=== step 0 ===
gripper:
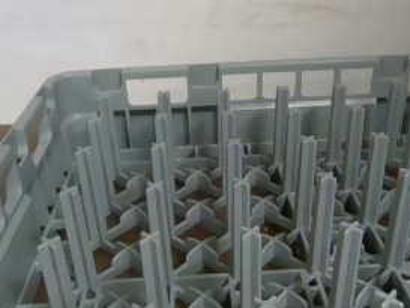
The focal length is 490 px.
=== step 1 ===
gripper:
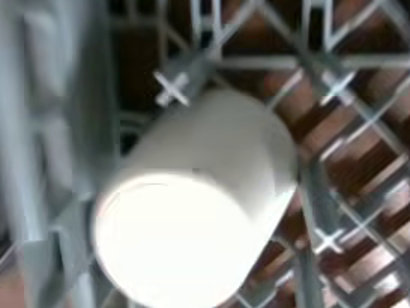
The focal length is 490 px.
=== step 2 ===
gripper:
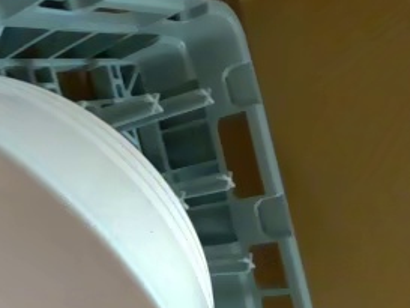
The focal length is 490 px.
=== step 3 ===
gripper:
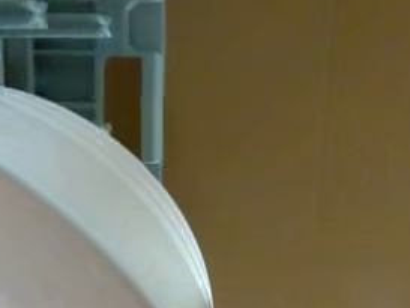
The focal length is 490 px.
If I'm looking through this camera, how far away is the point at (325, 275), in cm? About 47.3 centimetres.
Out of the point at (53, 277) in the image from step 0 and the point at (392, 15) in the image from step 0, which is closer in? The point at (53, 277) in the image from step 0.
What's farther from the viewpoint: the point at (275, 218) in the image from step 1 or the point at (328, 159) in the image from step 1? The point at (328, 159) in the image from step 1.
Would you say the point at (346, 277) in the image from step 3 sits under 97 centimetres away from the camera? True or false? True.
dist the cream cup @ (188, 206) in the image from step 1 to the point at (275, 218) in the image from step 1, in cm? About 4.7 centimetres.
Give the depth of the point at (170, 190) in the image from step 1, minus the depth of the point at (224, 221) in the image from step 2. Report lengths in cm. -21.2 centimetres.
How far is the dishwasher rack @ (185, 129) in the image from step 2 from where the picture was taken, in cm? About 37.4 centimetres.
